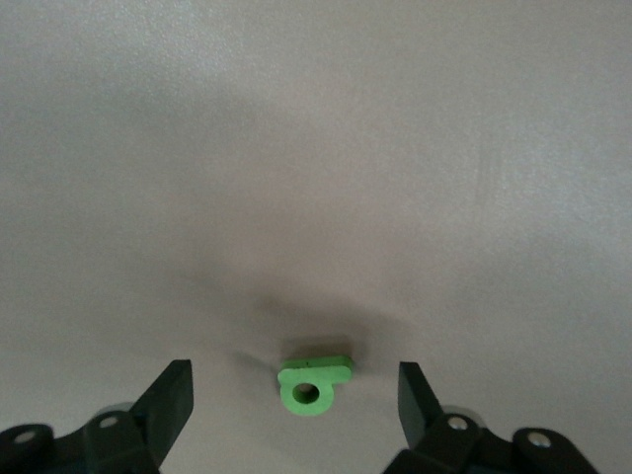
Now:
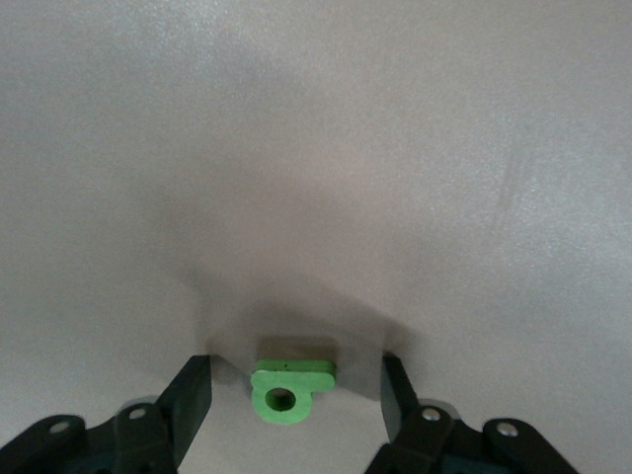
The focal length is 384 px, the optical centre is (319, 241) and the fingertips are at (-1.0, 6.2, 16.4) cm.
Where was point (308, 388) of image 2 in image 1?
[329, 380]
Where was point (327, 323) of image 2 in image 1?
[339, 322]
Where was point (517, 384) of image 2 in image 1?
[515, 359]
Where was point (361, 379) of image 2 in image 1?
[375, 369]
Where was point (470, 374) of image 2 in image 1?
[471, 355]
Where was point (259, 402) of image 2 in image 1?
[287, 397]
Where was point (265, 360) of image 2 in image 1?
[289, 360]
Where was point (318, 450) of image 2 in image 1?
[344, 437]
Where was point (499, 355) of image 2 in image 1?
[494, 335]
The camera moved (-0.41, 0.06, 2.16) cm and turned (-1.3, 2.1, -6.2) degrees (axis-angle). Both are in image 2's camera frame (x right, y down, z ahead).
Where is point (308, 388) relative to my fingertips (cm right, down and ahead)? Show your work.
Match in image 1: (329, 380)
Lens distortion: small
Without the rotation = (329, 380) rotated by (1.3, -2.1, 6.2) degrees = (300, 370)
Parallax in y = 370 - 388 = -18 px
Pixels from centre = 370 - 241 = 129 px
Depth = (focal length * move down - pixels from centre * move ahead) / parallax = (384 * 0.06 - 129 * 2.16) / (-18) = (23.04 - 278.64) / (-18) = -255.6 / (-18) = 14.2 cm
Right of the camera = (x - centre x) * depth / focal length = (308 - 319) * 14.2 / 384 = -0.4 cm
Down from the camera = (y - centre y) * depth / focal length = (388 - 241) * 14.2 / 384 = 5.4 cm
Offset = (right, down, depth) - fingertips = (-0.4, 5.4, 14.2) - (-1.0, 6.2, 16.4) = (0.6, -0.8, -2.2) cm
Would closing now pinch that exact spot? yes
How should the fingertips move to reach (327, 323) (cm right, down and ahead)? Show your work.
Match in image 1: (339, 322)
Lens distortion: small
Without the rotation = (339, 322) rotated by (1.3, -2.1, 6.2) degrees = (317, 314)
Parallax in x = 317 - 327 = -10 px
Pixels from centre = 317 - 319 = -2 px
Depth = (focal length * move right - pixels from centre * move ahead) / parallax = (384 * (-0.41) - (-2) * 2.16) / (-10) = (-157.44 - (-4.32)) / (-10) = -153.12 / (-10) = 15.3 cm
Right of the camera = (x - centre x) * depth / focal length = (327 - 319) * 15.3 / 384 = 0.3 cm
Down from the camera = (y - centre y) * depth / focal length = (323 - 241) * 15.3 / 384 = 3.3 cm
Offset = (right, down, depth) - fingertips = (0.3, 3.3, 15.3) - (-1.0, 6.2, 16.4) = (1.3, -2.9, -1.1) cm
Would closing now pinch that exact spot? no
